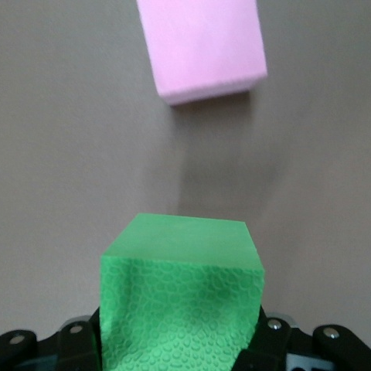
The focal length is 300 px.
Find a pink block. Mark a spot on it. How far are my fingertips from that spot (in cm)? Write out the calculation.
Where the fingertips would meet: at (183, 295), depth ≈ 16.4 cm
Pink block: at (203, 46), depth ≈ 15.4 cm
Forward = object depth − fingertip depth = 15.4 − 16.4 = -1.0 cm
Right of the fingertips ≈ 1.1 cm
Down from the fingertips ≈ -13.2 cm
Straight-line distance = √(forward² + right² + down²) = √((-1.0)² + 1.1² + (-13.2)²) = 13.3 cm
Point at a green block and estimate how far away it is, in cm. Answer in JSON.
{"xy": [178, 297], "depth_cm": 10.2}
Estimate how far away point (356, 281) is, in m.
0.244
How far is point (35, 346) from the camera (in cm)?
10.5
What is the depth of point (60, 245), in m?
0.233
